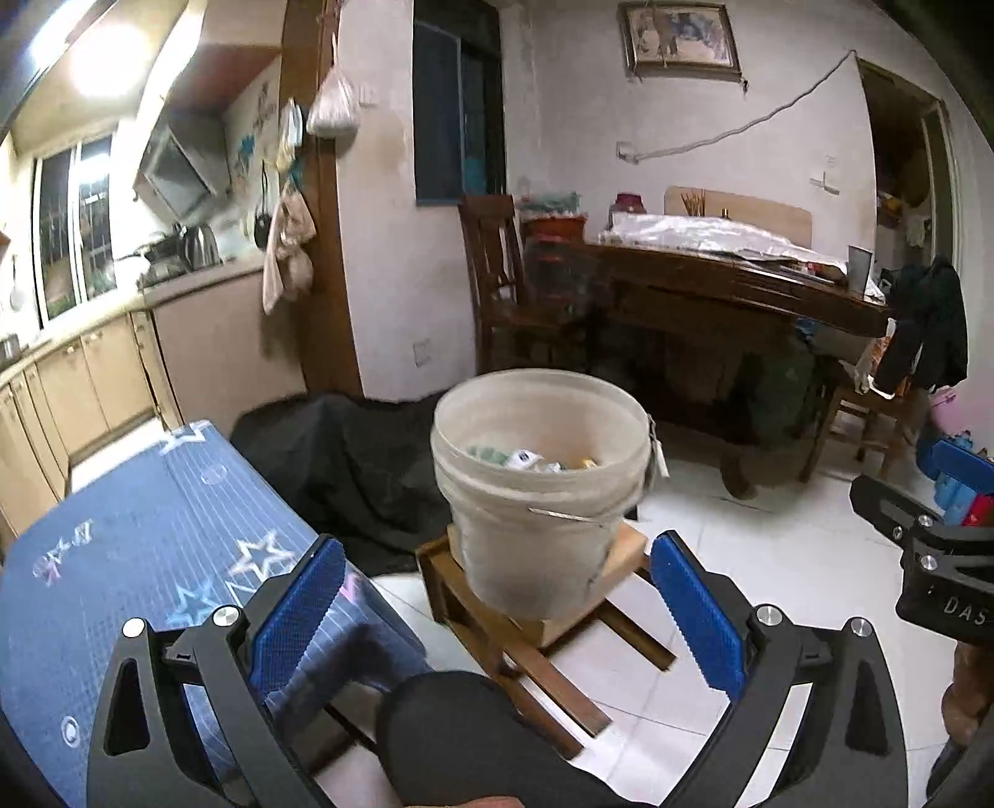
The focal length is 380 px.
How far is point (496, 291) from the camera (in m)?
1.635
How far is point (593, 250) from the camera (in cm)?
76.6
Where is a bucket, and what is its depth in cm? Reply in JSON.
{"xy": [538, 491], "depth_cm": 33.4}
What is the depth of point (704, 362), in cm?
112.7
